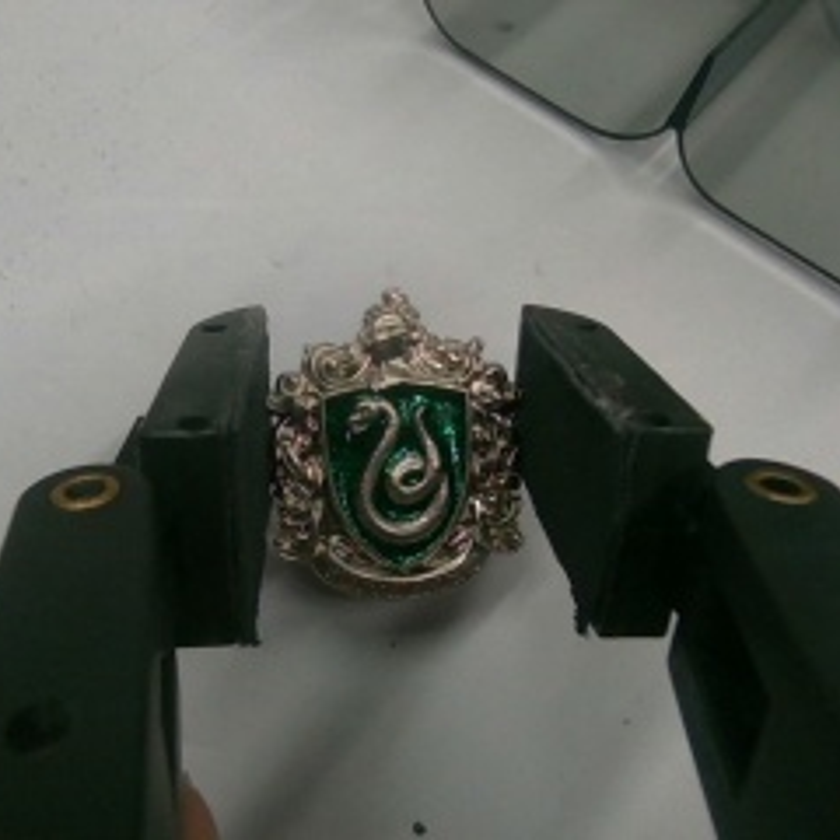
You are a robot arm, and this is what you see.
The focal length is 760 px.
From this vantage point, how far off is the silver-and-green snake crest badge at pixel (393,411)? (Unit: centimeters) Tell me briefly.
Estimated at 9.1 cm.
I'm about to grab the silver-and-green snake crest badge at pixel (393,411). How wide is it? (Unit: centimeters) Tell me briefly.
The silver-and-green snake crest badge at pixel (393,411): about 3.0 cm.
